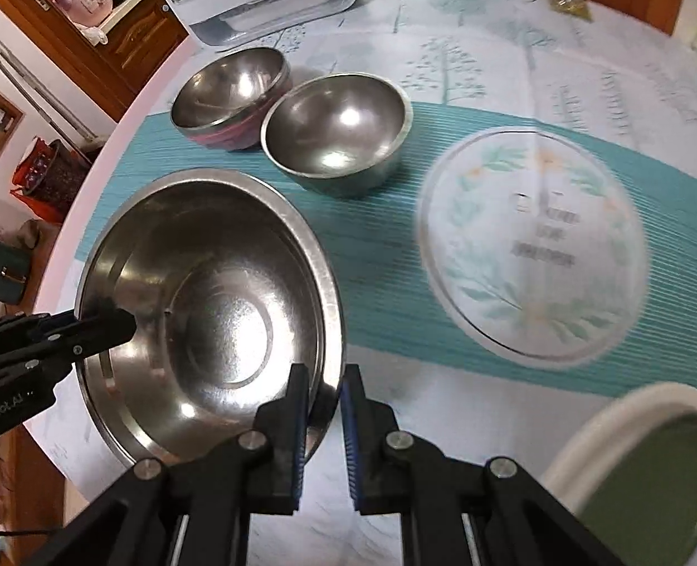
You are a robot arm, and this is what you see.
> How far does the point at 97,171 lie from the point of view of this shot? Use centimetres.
37.5 centimetres
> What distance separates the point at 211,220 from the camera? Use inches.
6.0 inches
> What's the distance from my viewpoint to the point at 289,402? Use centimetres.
9.6 centimetres
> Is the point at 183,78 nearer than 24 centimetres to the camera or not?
no
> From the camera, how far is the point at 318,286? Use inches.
4.6 inches
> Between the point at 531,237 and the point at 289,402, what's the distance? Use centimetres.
21.1 centimetres
